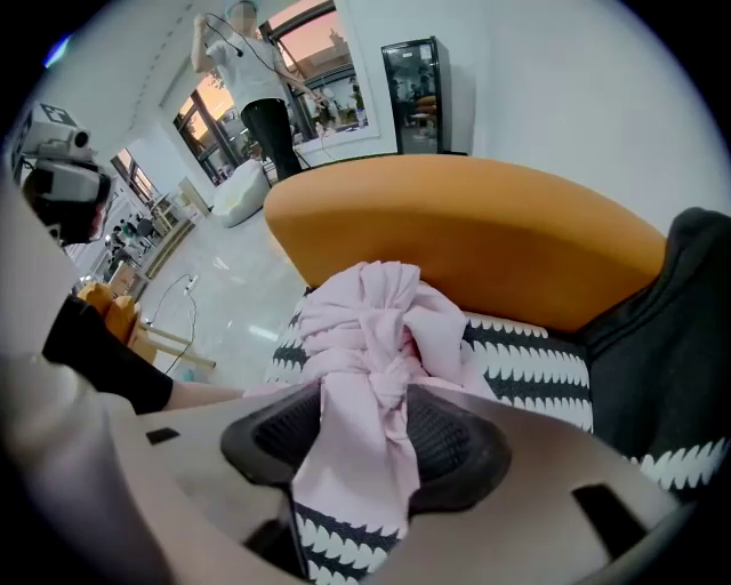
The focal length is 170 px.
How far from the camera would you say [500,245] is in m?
0.131

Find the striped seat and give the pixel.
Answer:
(538, 366)

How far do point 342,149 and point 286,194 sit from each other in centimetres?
217.4

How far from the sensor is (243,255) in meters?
1.213

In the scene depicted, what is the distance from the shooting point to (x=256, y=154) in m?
1.957

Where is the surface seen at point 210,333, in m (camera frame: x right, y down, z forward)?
(-0.925, 0.217, 0.833)

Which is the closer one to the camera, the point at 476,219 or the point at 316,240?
the point at 476,219

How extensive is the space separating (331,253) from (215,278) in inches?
58.51

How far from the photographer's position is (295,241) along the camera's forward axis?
0.229 metres

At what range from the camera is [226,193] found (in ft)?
5.103

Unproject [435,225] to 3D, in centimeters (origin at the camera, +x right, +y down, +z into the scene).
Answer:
(6.5, -6.5, 14.4)

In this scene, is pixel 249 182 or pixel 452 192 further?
pixel 249 182

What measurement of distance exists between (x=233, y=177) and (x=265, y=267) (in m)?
1.688

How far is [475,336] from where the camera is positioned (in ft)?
0.682

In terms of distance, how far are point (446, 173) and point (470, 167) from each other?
0.025 meters

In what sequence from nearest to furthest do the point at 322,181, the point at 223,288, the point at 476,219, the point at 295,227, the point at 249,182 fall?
the point at 476,219
the point at 322,181
the point at 295,227
the point at 223,288
the point at 249,182

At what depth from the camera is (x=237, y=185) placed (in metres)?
1.523

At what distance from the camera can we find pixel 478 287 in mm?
185
